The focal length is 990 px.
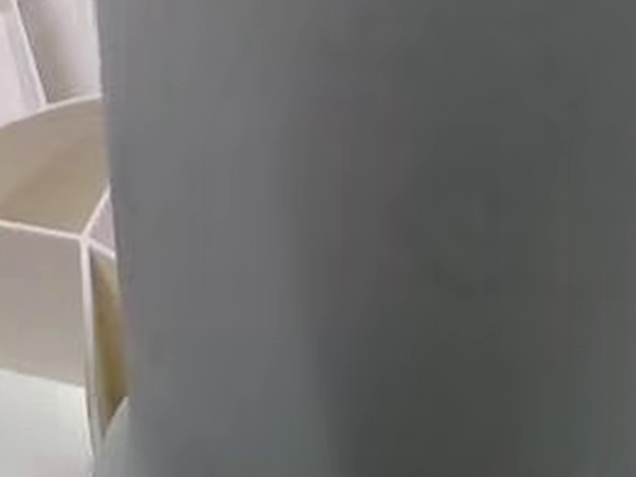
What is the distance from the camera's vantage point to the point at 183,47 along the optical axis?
0.052 m

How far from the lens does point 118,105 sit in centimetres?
5.8

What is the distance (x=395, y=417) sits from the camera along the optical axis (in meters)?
0.059

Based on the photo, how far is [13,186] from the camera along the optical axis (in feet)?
0.505

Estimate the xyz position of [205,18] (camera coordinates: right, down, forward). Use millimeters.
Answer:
(-6, -12, 50)

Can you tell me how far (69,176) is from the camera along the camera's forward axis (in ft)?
0.519

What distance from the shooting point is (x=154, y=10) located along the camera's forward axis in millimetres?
52

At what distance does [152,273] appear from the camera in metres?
0.062

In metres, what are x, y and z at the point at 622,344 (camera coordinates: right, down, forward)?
(0.017, 0.006, 0.060)

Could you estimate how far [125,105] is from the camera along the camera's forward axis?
2.25 inches

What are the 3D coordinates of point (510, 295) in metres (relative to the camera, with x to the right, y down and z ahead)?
(0.010, 0.003, 0.055)

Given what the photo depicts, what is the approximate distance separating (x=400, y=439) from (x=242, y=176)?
1.8 cm

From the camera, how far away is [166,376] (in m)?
0.065
